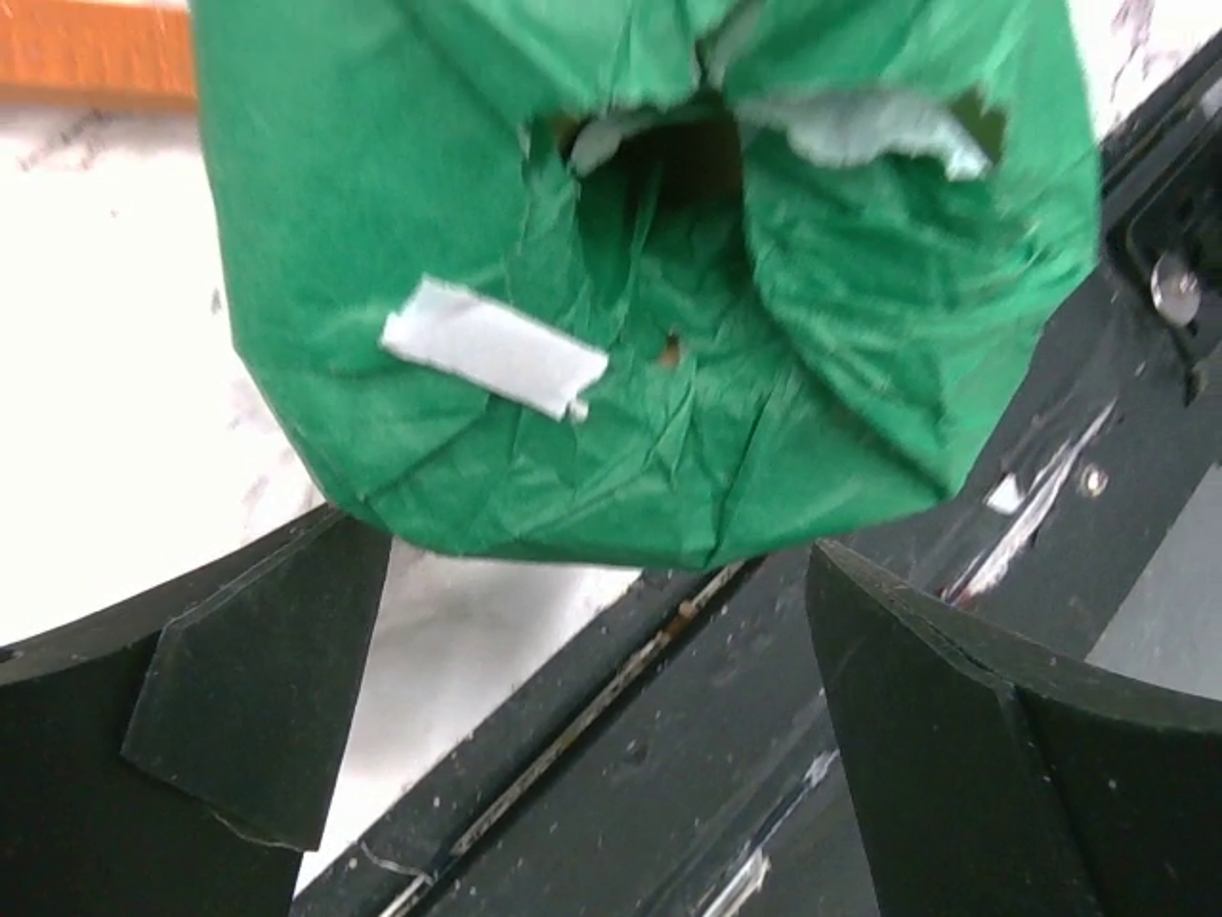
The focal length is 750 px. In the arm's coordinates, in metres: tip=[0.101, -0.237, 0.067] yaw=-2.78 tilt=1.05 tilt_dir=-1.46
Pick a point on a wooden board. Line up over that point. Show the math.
Wooden board: pixel (96, 56)
Spot straight below the gripper: (584, 561)
Gap right in the image ≈ -0.096 m
Gap up in the image ≈ 0.103 m
Image right, in the arm's axes = (cos(yaw), sin(yaw)) = (cos(-2.78), sin(-2.78)) = (-0.935, -0.354)
Image up, in the arm's axes = (-sin(yaw), cos(yaw)) = (0.354, -0.935)
Move = gap right · image right + gap up · image up = -0.096 · (-0.935, -0.354) + 0.103 · (0.354, -0.935) = (0.126, -0.062) m
Goal = tip + move = (0.101, -0.237) + (0.126, -0.062) = (0.227, -0.299) m
Distance to move = √(0.126² + (-0.062)²) = 0.140 m
Lined up already (within 0.02 m)? 0.140 ≥ 0.02, so no
